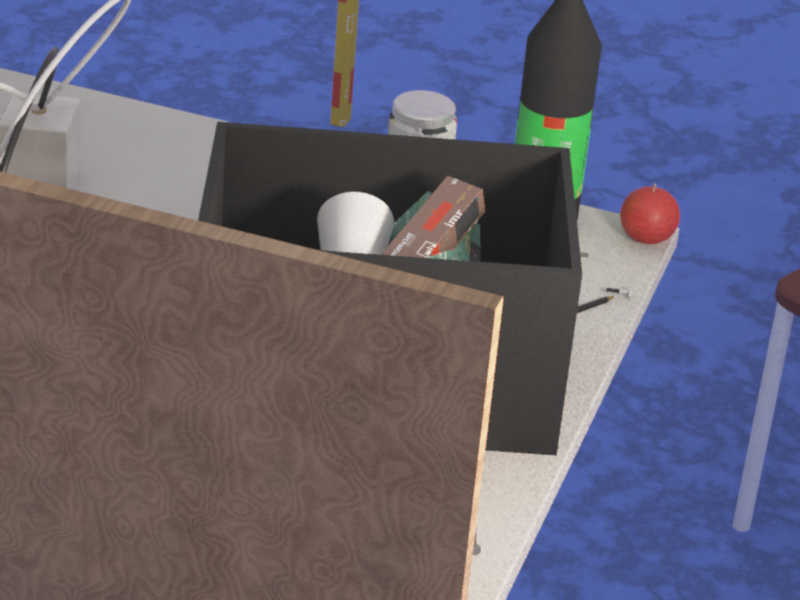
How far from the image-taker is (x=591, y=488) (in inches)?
139.23

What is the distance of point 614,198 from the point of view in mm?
4369

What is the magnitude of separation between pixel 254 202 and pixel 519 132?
378mm

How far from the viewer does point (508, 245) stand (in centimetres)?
236.2

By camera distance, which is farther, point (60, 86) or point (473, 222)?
point (60, 86)

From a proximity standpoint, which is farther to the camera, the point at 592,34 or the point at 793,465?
the point at 793,465

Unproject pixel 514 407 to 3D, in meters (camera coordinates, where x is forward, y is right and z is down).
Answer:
(2.173, 0.116, 0.109)

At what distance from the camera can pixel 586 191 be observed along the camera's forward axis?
14.385ft

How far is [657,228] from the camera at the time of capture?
254.3 centimetres

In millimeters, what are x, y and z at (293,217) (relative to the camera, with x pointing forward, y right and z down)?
(2348, -117, -90)

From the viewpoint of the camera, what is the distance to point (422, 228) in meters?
2.228

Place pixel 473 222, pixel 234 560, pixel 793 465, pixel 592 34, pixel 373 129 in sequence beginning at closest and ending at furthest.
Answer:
pixel 234 560 → pixel 473 222 → pixel 592 34 → pixel 793 465 → pixel 373 129

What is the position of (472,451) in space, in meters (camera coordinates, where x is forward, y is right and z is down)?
(1.696, 0.057, 0.120)

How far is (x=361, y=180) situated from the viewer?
2321 millimetres

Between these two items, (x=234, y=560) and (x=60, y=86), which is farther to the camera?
(x=60, y=86)

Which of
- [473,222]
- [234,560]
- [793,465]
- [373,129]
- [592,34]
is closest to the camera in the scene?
[234,560]

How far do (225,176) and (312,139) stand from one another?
0.106 metres

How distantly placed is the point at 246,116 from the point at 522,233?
226.6cm

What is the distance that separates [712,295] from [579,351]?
175.3 centimetres

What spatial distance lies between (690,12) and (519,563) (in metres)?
3.290

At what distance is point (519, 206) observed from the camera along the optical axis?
233.5cm

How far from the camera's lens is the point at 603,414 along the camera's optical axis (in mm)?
3719

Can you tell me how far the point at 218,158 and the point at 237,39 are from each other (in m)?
2.675
